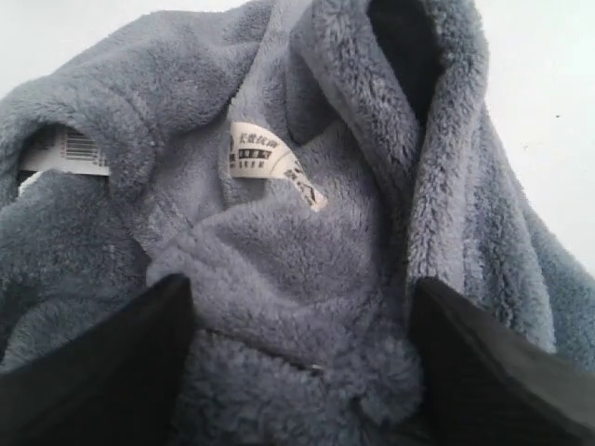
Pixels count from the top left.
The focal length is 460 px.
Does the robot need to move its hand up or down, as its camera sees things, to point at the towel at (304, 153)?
up

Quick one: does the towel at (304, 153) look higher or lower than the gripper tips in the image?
higher

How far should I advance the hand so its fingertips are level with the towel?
2.4 inches

